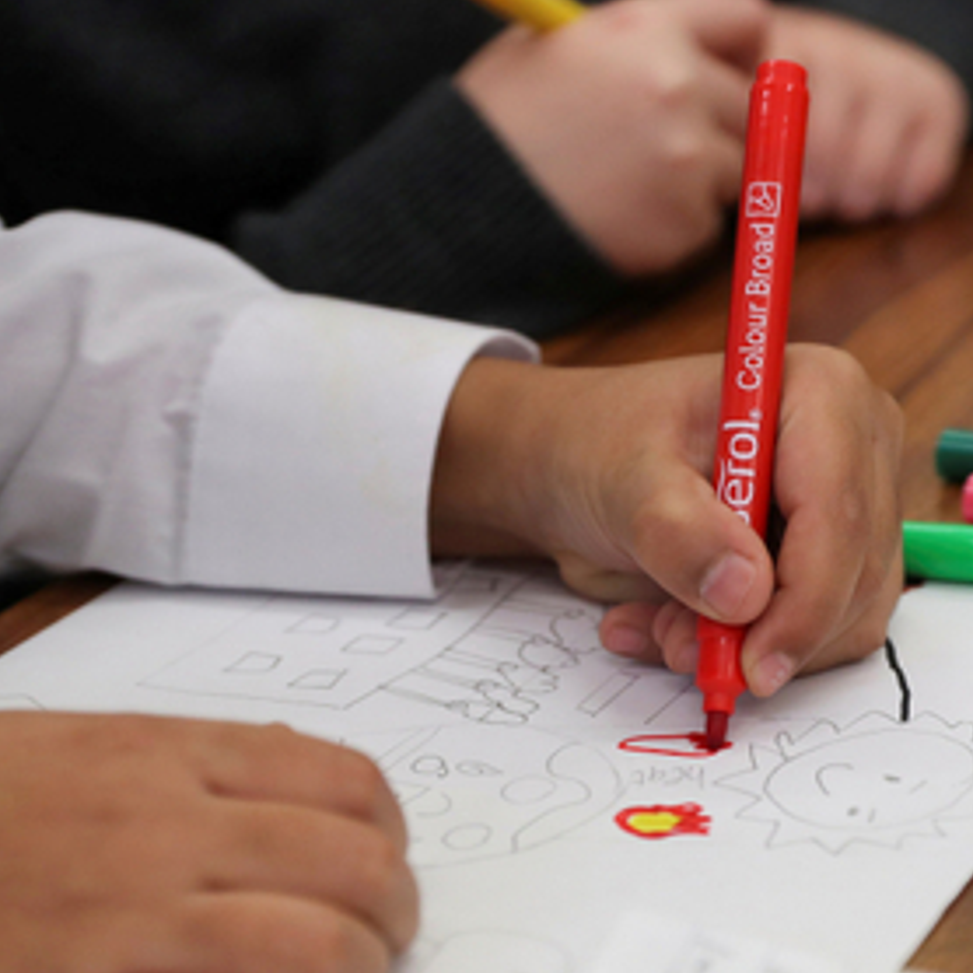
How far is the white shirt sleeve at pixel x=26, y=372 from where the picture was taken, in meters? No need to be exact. ~0.54 m.
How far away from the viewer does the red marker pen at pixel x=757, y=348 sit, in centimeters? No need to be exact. ~47 cm.
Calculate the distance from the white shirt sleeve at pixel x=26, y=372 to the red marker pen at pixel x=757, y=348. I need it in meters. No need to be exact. ~0.18 m.
